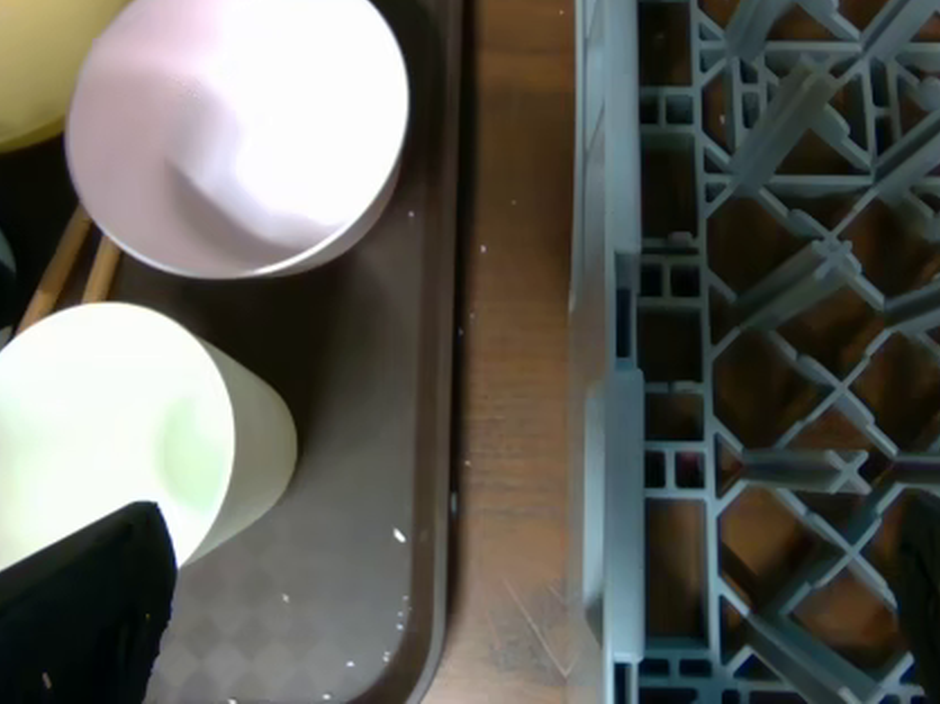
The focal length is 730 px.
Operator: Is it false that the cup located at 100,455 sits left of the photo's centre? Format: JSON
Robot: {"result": "no"}
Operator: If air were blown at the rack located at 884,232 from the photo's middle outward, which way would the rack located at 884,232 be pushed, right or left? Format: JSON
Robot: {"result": "right"}
